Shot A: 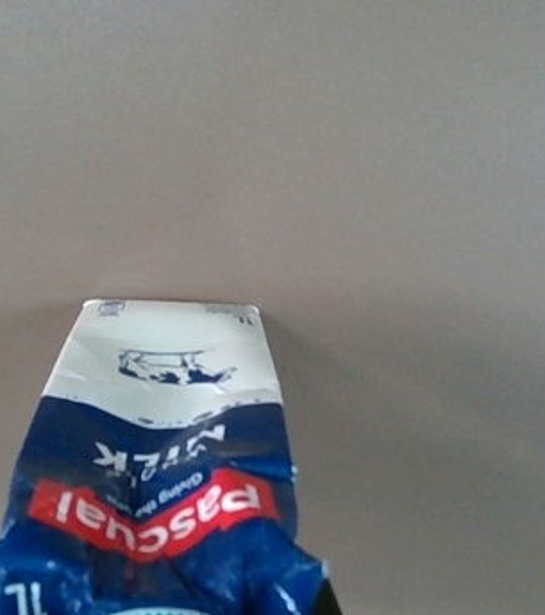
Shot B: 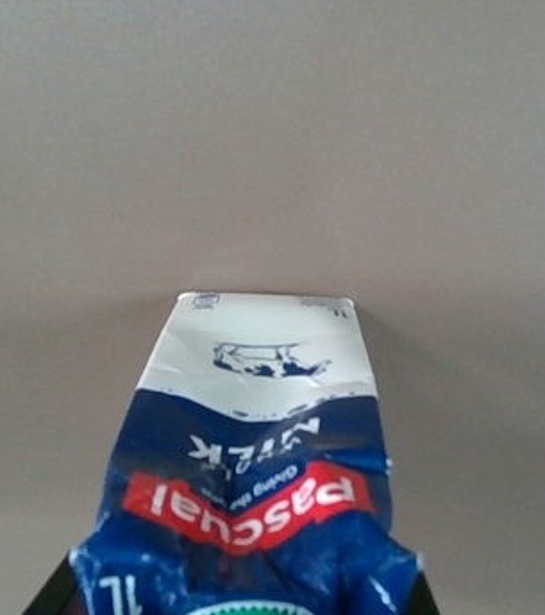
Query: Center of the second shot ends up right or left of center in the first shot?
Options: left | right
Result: left
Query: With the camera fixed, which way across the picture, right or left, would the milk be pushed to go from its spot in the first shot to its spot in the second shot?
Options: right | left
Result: right
